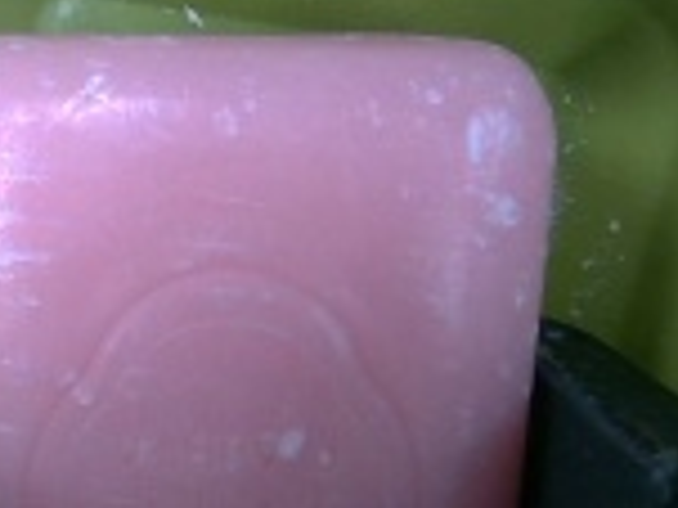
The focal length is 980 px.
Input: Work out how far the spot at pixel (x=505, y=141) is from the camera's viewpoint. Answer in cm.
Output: Roughly 8.1 cm
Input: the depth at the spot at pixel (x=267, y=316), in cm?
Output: Roughly 7.8 cm
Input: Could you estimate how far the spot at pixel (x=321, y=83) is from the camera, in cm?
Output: Roughly 7.8 cm
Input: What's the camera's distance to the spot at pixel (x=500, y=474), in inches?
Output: Roughly 3.4 in
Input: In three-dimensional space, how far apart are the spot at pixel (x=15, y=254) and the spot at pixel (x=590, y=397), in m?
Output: Roughly 0.048 m
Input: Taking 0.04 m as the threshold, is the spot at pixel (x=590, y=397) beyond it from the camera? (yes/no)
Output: Yes
